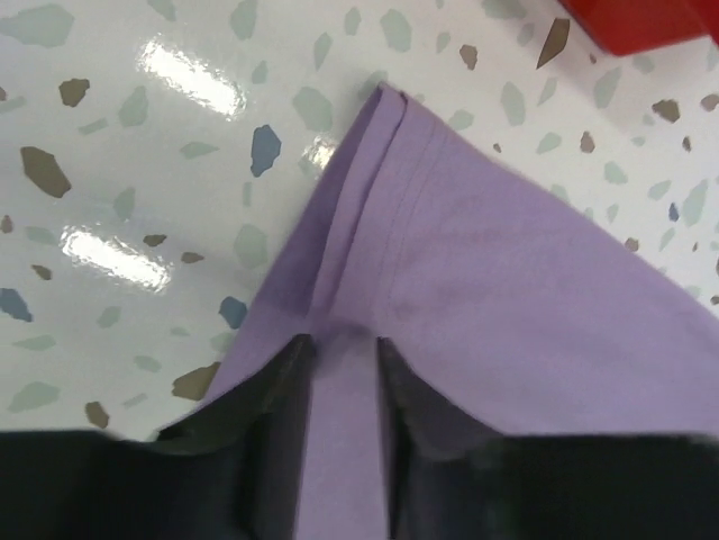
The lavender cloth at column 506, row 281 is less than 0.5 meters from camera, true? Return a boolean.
True

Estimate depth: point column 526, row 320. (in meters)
0.229 meters.

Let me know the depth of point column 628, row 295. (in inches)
9.5 inches.

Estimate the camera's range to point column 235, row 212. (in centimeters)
19.0 centimeters.

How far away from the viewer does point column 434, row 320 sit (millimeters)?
216 millimeters.

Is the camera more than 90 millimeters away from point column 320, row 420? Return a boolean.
True

